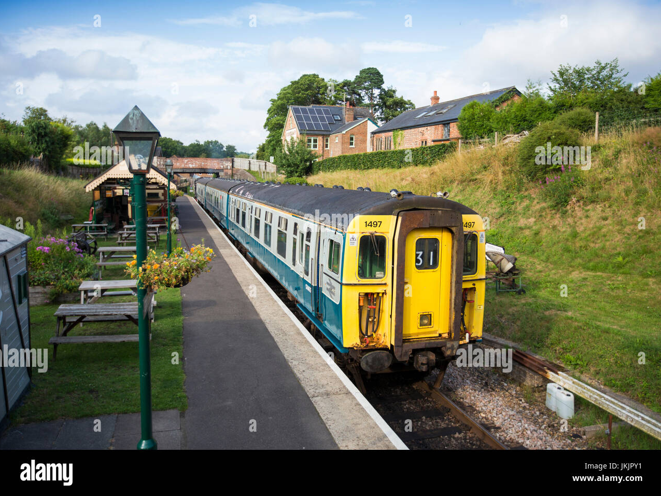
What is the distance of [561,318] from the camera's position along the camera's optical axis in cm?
1091

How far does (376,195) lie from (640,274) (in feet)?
29.9

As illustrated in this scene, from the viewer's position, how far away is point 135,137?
4.66 metres

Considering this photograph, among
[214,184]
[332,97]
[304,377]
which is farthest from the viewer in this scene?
[332,97]

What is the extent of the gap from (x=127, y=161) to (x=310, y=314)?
5.38 meters

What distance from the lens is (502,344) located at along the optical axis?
1028cm

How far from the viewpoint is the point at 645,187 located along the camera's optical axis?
15234 mm

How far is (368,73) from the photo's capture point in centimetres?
7686

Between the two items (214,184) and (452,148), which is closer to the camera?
(452,148)

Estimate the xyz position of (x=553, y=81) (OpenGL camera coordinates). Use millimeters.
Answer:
(16880, 12552, -36597)

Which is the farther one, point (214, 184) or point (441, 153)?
point (214, 184)

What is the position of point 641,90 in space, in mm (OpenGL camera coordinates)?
(13121, 6670, -20463)

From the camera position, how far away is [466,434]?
23.4 ft

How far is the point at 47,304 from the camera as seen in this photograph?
432 inches

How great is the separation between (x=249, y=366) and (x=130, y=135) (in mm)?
4140

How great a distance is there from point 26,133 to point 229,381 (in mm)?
32006

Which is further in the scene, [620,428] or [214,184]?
[214,184]

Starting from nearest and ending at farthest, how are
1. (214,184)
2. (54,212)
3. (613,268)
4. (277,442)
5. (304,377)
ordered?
(277,442) → (304,377) → (613,268) → (54,212) → (214,184)

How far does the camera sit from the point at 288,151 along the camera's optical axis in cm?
4066

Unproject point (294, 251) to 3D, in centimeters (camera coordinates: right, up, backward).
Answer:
(-78, -8, -1043)

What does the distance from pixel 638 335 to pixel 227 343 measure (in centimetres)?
795

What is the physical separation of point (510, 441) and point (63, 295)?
983cm

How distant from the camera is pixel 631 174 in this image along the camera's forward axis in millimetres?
16077
